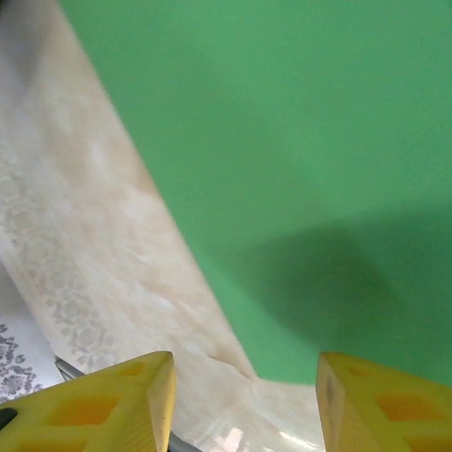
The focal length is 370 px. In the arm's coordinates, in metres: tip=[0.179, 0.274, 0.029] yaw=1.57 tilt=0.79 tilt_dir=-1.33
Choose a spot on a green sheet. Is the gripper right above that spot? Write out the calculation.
Green sheet: at (339, 151)
Going straight down, the gripper lands at: (299, 321)
Error right in the image ≈ 0.004 m
Error up in the image ≈ 0.053 m
Image right, in the arm's axes = (cos(yaw), sin(yaw)) = (cos(1.57), sin(1.57)) = (0.001, 1.000)
Image up, in the arm's axes = (-sin(yaw), cos(yaw)) = (-1.000, 0.001)
Move = error right · image right + error up · image up = 0.004 · (0.001, 1.000) + 0.053 · (-1.000, 0.001) = (-0.053, 0.004) m
New position = tip + move = (0.179, 0.274) + (-0.053, 0.004) = (0.126, 0.278) m
Distance to move = √((-0.053)² + 0.004²) = 0.053 m
Lined up (within 0.02 m)? 0.053 ≥ 0.02, so no
